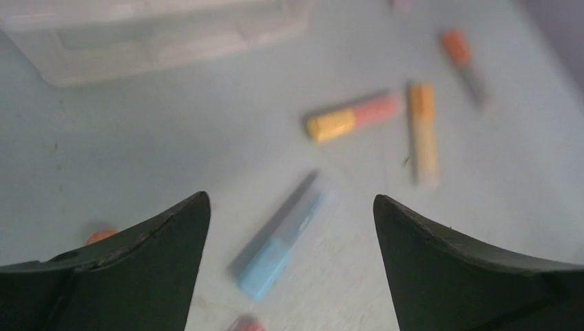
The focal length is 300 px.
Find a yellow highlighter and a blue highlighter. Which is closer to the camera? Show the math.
Yellow highlighter: pixel (420, 89), depth ≈ 32.5 cm
Blue highlighter: pixel (262, 272), depth ≈ 22.3 cm
Depths: 22.3 < 32.5
Closer: blue highlighter
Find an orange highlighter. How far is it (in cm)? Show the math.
Location: (329, 125)
Opposite edges: (349, 106), (356, 129)
Span in pixels = √((356 - 349)² + (129 - 106)²) = 24 px
Actual span ≈ 2.3 cm
Distance from the camera = focal length · actual span / span in pixels = 300 · 2.3 / 24 = 28.8 cm
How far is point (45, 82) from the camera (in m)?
0.217
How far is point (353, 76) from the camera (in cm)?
31.7
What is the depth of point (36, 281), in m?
0.050
